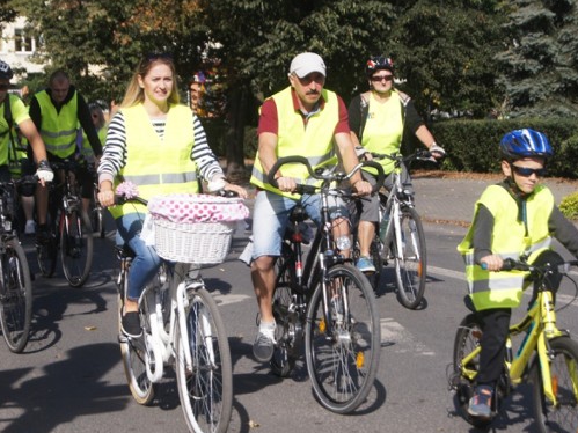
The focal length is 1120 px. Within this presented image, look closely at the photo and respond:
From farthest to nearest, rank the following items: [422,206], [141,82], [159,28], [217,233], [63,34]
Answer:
[63,34]
[159,28]
[422,206]
[141,82]
[217,233]

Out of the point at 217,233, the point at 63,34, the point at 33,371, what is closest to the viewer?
the point at 217,233

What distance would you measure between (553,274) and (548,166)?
22010mm

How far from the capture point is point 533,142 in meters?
5.36

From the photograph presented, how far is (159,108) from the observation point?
6.37m

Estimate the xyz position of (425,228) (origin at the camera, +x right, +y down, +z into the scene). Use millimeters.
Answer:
(2148, 191, 17731)

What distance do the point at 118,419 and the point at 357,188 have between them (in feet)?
6.05

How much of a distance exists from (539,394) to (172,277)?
1999 mm

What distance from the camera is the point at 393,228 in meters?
9.57

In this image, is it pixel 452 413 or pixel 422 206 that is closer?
pixel 452 413

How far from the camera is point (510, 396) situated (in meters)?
6.45

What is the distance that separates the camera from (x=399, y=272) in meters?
9.49

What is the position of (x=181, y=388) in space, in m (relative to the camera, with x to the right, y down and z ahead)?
(-0.54, 0.86, 5.65)

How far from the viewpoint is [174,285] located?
5.92 m

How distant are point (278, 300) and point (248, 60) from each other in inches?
801

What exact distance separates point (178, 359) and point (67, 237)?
5.85 m

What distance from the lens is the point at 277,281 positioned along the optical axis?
675cm

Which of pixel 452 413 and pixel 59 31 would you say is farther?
pixel 59 31

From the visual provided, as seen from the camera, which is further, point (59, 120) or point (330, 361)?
point (59, 120)

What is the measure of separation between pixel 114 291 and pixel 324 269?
204 inches

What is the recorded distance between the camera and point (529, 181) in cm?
538

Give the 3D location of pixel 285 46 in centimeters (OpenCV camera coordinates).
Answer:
(-8, -386, 2558)

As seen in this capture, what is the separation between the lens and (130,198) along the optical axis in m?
5.91
